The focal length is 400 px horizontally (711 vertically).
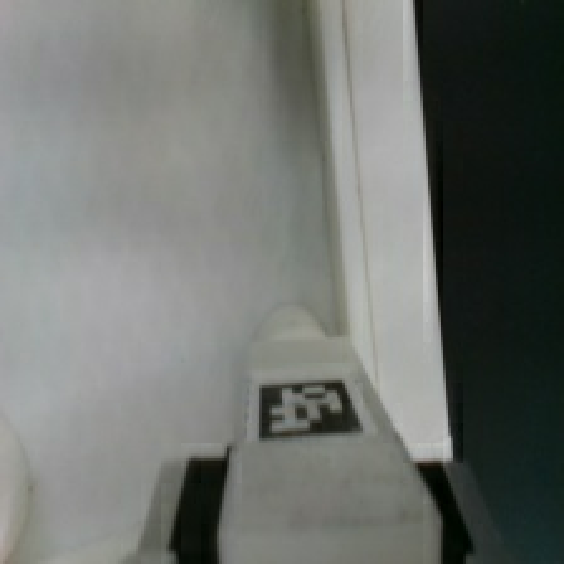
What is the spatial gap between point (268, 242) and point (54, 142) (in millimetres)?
77

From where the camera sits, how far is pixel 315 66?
0.446 feet

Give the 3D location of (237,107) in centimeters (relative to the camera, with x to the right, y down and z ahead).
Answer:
(-1.7, -3.4, 14.2)

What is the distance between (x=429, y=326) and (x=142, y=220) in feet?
0.327

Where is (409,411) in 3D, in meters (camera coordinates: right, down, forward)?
(0.038, 0.023, 0.124)

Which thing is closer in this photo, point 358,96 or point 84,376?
point 358,96

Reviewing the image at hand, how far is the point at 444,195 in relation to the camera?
14.7 centimetres

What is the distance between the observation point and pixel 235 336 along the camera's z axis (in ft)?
0.480

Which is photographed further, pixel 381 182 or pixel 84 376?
pixel 84 376

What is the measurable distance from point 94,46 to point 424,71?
117 millimetres

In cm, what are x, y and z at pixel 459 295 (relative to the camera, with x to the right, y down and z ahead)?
(6.5, 0.4, 15.0)

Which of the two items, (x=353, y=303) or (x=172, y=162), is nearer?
(x=353, y=303)

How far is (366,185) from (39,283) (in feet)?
0.380

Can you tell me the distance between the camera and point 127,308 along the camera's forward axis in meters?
0.144

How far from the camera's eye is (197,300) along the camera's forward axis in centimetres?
14.5

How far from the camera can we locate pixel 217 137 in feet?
0.466

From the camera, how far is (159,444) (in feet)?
0.484

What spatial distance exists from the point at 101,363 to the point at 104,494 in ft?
0.091

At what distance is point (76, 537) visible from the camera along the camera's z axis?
0.148 m

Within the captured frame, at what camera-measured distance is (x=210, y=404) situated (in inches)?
5.80
